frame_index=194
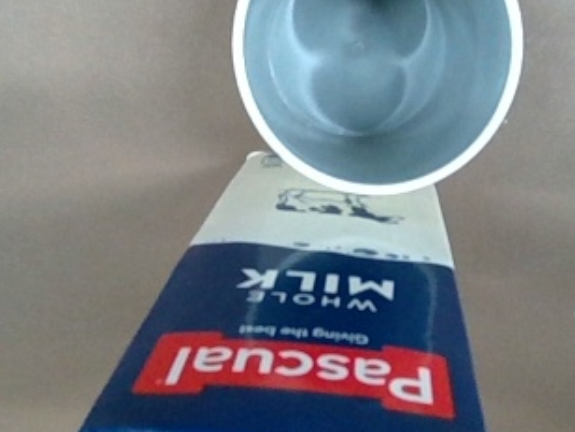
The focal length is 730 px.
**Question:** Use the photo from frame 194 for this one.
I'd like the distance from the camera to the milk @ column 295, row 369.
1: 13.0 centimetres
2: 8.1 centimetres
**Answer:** 1

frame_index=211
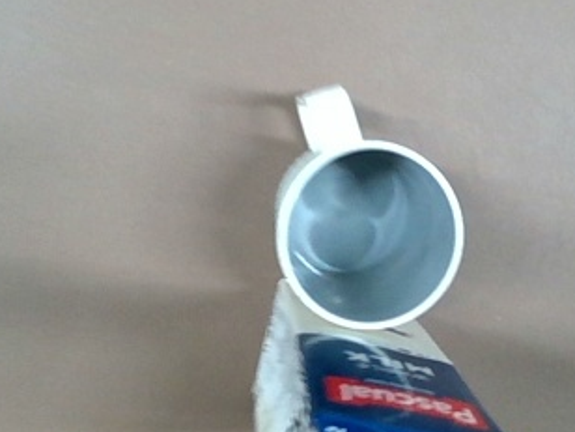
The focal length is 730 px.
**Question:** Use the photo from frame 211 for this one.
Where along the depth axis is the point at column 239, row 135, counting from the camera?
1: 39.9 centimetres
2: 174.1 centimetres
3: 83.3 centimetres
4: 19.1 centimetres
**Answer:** 1

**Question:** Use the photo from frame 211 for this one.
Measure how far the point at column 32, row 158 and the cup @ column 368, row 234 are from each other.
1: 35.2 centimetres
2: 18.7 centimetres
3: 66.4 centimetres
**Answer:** 2

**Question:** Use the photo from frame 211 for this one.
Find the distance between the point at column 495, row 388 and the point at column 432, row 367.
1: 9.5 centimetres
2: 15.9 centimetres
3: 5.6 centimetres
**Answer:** 2

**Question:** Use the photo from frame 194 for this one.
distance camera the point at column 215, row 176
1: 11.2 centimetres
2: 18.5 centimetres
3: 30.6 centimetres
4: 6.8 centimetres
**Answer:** 3

